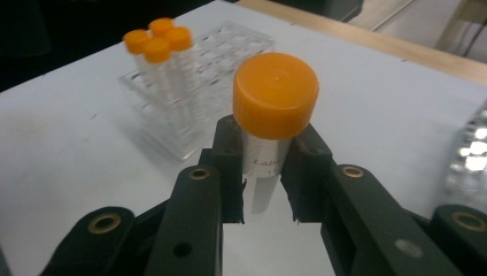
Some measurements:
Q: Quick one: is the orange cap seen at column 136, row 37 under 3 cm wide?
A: yes
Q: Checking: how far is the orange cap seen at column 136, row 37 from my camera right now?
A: approx. 19.6 cm
